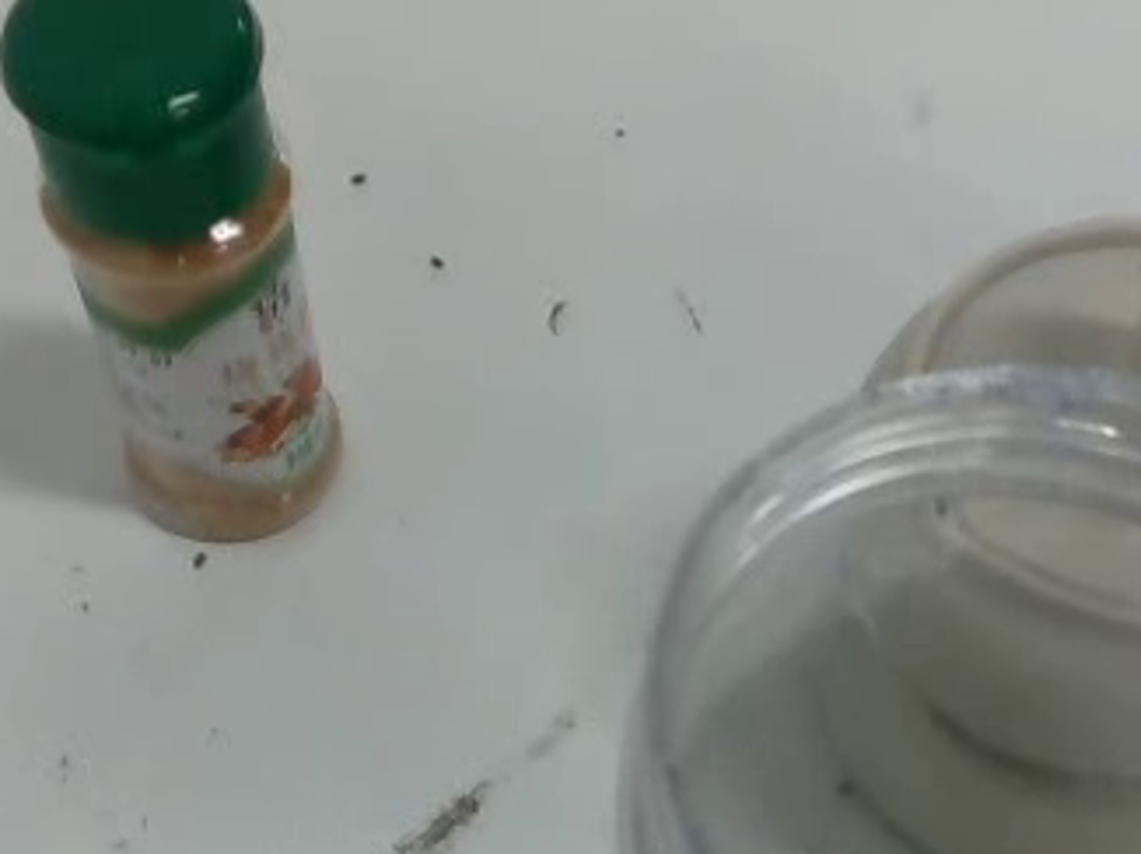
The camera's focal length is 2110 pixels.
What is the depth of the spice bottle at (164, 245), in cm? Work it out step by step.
Actual size: about 3.4 cm
Edges: (70, 265), (293, 219)
Size in the image = sqrt((293 - 70)^2 + (265 - 219)^2) = 228 px
Distance from the camera = focal length * actual size / size in the image = 2110 * 3.4 / 228 = 31.5 cm
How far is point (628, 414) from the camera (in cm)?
39.1
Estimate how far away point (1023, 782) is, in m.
0.30
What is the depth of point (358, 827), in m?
0.35
